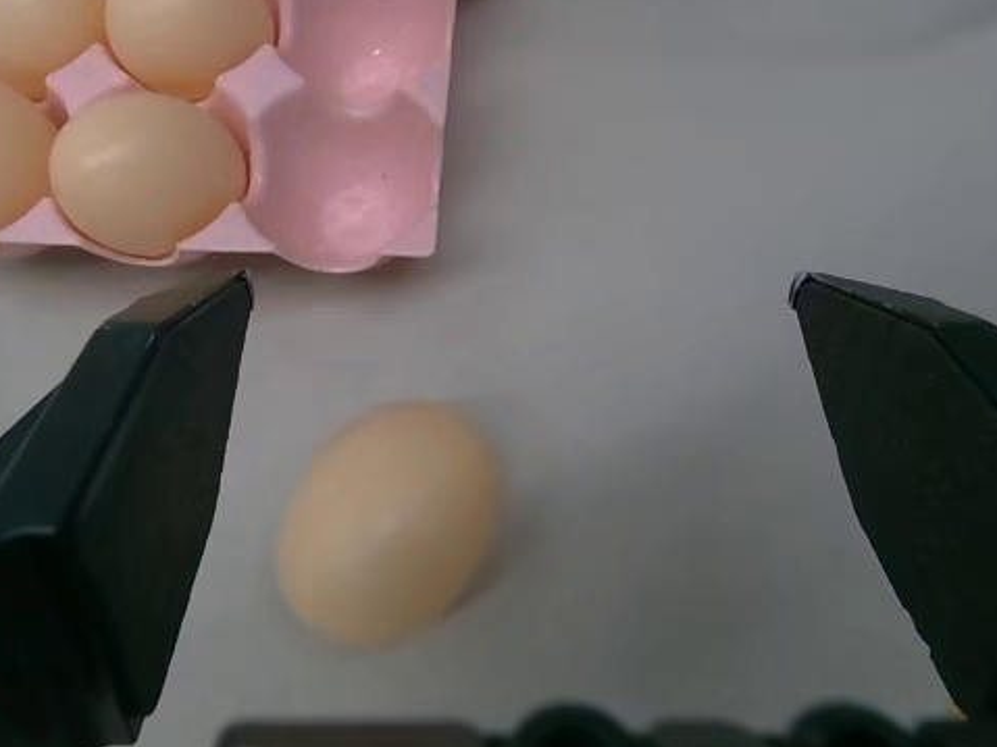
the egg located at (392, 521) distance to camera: 141 mm.
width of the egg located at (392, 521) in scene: 35 mm.
